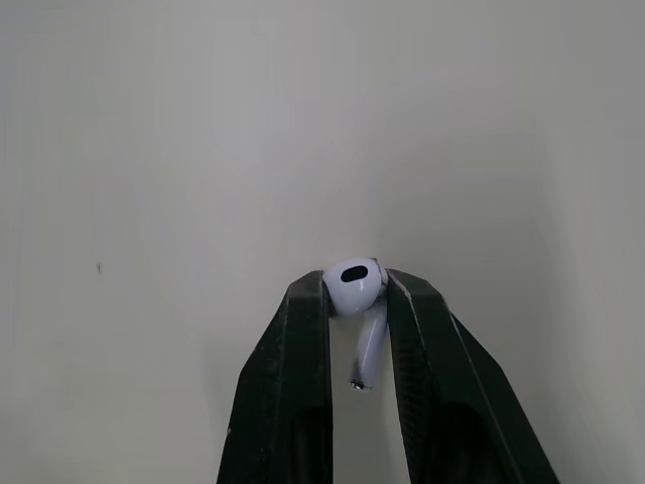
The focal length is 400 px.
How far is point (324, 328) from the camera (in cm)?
7.2
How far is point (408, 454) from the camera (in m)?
0.074
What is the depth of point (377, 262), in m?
0.096
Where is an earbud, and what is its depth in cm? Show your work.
Position in the image: (357, 282)
Edge pixels: (350, 259), (378, 367)
Size in pixels = sqrt((378 - 350)^2 + (367 - 259)^2) = 112 px
True size ≈ 2.7 cm
Depth = focal length * true size / size in pixels = 400 * 2.7 / 112 = 9.6 cm
